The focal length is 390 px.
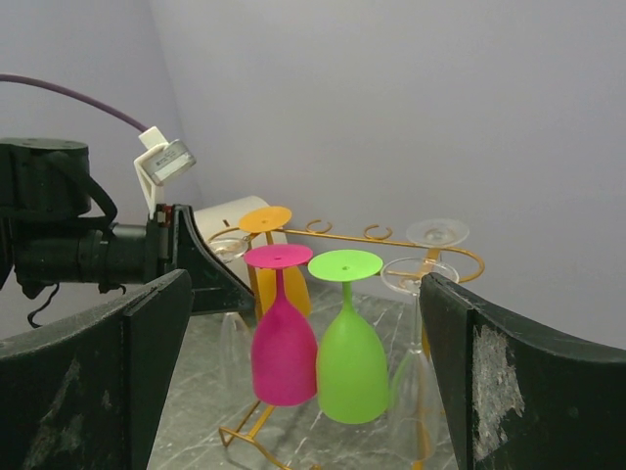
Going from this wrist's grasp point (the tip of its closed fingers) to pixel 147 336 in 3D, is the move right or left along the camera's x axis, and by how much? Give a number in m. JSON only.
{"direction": "left", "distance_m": 0.048}

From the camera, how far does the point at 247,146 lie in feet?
2.96

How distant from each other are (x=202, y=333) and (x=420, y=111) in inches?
25.23

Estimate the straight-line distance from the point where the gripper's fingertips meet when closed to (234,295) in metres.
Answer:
0.24

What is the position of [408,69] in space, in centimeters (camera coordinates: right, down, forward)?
(15.0, -27.8, 65.2)

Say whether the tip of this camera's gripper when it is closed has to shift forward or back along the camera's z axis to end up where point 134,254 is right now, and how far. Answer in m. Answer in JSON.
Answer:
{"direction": "forward", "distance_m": 0.186}

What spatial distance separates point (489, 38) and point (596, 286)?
1.476ft

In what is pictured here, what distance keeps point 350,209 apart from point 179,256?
539mm

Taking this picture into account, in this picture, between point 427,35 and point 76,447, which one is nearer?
point 76,447

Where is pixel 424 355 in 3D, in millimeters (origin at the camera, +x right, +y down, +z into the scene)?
(104, 124, 384)

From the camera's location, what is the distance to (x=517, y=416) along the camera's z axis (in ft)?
0.25

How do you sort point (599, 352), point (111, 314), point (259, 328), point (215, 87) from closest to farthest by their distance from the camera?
point (599, 352) < point (111, 314) < point (259, 328) < point (215, 87)

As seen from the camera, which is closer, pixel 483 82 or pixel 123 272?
pixel 123 272

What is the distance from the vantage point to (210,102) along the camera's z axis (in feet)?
2.95

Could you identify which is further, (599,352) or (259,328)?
(259,328)

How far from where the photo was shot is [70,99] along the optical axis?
2.437 ft

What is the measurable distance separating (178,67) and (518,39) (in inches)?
28.27

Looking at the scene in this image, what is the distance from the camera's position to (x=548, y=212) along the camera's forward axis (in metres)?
0.64

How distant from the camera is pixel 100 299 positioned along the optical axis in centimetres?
84.2

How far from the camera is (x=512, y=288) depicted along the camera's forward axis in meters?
0.73

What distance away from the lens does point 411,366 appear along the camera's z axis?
0.39m

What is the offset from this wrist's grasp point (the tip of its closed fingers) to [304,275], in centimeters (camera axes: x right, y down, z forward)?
(-3.8, 9.8, 86.8)

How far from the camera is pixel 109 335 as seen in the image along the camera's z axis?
0.307 feet

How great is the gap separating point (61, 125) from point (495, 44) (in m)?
0.79

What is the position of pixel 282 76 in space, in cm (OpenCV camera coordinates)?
(-7.7, -31.5, 77.8)

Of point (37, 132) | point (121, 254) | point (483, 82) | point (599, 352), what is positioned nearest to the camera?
point (599, 352)

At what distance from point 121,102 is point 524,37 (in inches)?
30.76
